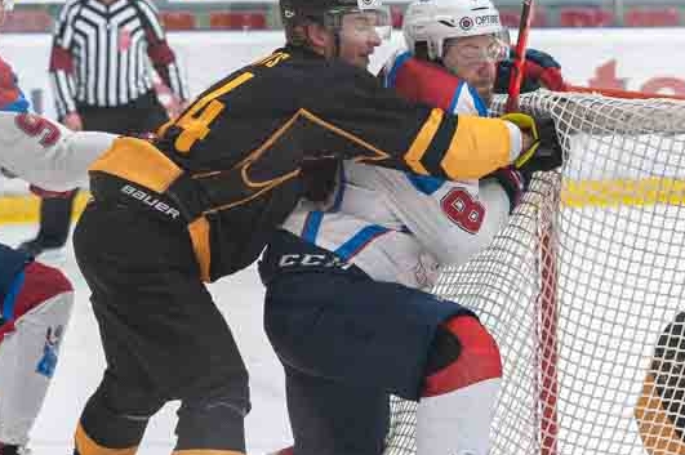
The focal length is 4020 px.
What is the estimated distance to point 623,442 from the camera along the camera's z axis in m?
6.97

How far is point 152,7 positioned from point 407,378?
8.97 metres

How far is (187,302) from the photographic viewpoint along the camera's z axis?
6.38 meters

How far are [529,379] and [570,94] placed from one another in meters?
0.78

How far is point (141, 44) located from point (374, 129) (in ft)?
28.8

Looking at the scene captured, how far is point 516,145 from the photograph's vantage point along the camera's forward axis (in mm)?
6329

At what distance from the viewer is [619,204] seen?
6.96m

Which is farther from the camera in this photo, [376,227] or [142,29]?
[142,29]

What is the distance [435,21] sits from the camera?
6.53 meters

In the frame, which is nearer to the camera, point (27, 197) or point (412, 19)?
point (412, 19)

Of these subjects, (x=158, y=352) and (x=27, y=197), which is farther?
(x=27, y=197)

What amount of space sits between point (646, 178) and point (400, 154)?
0.83 m

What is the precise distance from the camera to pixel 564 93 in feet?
22.5

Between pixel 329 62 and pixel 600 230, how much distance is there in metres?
1.04

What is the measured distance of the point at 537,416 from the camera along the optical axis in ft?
23.7

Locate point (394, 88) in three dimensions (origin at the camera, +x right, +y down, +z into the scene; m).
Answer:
(0.09, -0.23, 6.64)

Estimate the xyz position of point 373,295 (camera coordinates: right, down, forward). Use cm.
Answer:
(5, 11, 622)

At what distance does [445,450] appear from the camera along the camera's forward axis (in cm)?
613

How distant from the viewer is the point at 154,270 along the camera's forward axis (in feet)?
20.8

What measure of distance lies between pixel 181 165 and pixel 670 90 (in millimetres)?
10619

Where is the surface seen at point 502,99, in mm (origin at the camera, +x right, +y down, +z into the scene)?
(285, -228, 7170)
